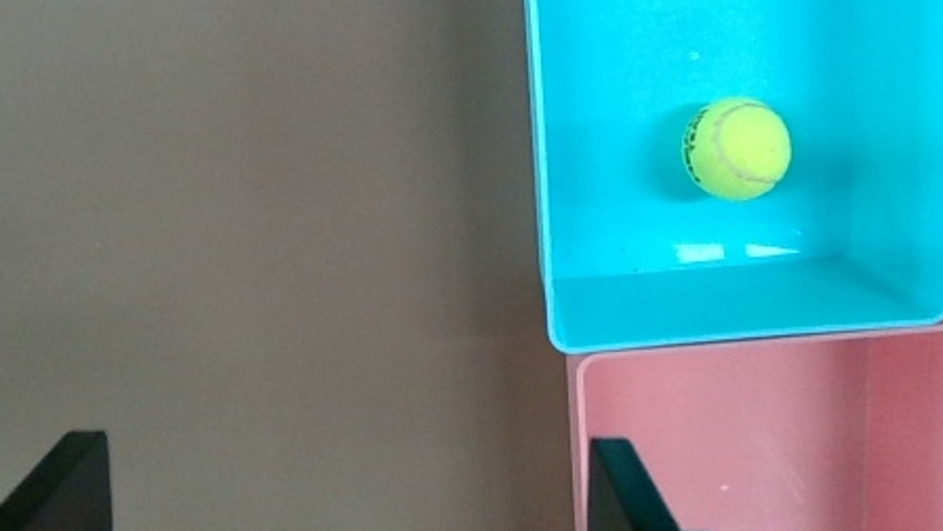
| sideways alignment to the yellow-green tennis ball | 21.7cm right |
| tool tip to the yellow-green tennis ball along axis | 34.2cm |
